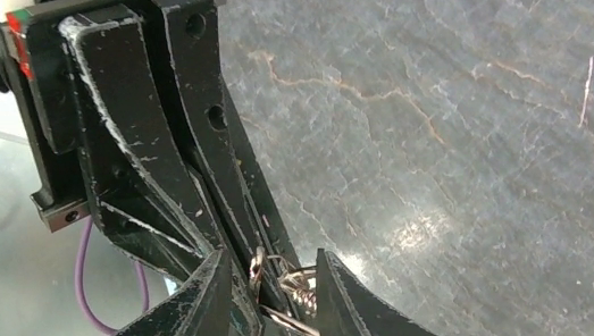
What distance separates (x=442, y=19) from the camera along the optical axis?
52.7 cm

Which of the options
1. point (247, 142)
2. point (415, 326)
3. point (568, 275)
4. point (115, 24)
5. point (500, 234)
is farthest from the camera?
point (247, 142)

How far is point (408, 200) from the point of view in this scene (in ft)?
1.58

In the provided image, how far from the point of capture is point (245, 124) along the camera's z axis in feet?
1.90

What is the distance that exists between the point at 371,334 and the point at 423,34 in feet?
1.62

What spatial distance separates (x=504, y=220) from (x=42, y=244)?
563mm

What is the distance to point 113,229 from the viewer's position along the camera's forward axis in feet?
0.65

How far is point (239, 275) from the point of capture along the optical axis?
0.575 feet

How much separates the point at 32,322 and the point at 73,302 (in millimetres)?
70

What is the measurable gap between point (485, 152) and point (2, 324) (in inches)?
24.75

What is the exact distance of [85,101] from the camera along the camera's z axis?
158 millimetres

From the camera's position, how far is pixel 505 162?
46.0 centimetres

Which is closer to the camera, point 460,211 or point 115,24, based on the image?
point 115,24

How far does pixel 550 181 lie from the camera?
17.37 inches

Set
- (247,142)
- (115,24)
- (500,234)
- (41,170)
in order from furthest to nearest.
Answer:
(247,142) > (500,234) > (41,170) > (115,24)

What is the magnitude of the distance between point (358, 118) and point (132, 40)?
0.40m

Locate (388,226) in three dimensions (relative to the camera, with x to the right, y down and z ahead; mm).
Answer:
(90, 58, 481)

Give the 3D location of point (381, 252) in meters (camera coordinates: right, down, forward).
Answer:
(0.082, 0.083, 0.475)

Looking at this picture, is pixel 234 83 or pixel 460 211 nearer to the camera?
pixel 460 211

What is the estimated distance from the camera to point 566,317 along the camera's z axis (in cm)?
40.4

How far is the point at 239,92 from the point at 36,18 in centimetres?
46.1

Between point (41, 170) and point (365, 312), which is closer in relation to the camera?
point (365, 312)

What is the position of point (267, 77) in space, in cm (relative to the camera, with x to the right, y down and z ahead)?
(-3.5, -10.6, 58.8)
